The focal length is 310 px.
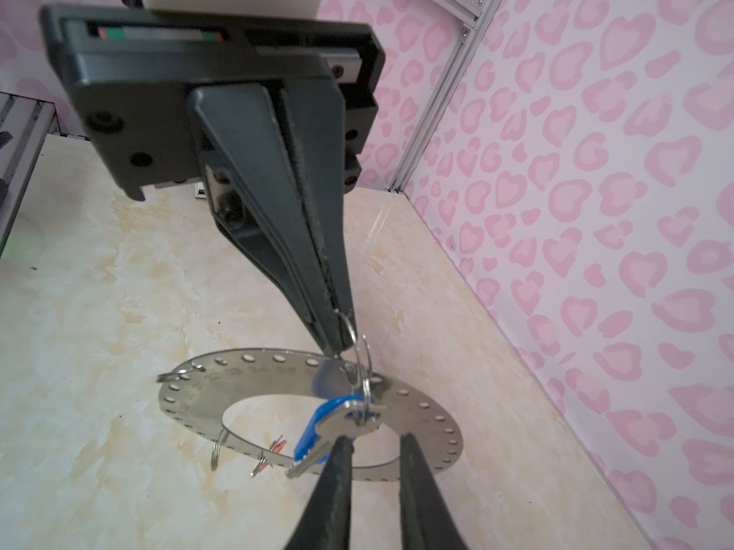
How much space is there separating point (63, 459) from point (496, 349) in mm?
582

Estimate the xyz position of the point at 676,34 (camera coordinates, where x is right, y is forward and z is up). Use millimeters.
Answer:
(440, 427, 321)

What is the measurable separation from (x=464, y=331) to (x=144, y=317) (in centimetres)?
48.7

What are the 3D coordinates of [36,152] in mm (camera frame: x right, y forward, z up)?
(-470, 453, 163)

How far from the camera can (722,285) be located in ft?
1.278

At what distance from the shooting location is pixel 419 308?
1.840 feet

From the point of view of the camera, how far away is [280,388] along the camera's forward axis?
11.7 cm

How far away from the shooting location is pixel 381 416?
11.4 cm

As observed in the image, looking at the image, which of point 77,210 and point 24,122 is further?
point 24,122

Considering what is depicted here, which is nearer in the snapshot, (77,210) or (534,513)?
(534,513)

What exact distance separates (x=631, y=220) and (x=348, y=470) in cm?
58.1

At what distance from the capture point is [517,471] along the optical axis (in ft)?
1.360

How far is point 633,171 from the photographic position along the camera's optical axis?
0.466 metres

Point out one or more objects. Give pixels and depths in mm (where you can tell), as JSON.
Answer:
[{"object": "split ring", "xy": [363, 362]}, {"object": "keyring", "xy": [271, 376]}, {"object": "table", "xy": [128, 285], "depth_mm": 374}]

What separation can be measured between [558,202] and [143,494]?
68.0 cm

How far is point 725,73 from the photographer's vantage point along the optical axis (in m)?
0.389

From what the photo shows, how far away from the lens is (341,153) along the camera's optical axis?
10.2 cm

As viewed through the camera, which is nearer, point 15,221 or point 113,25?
point 113,25
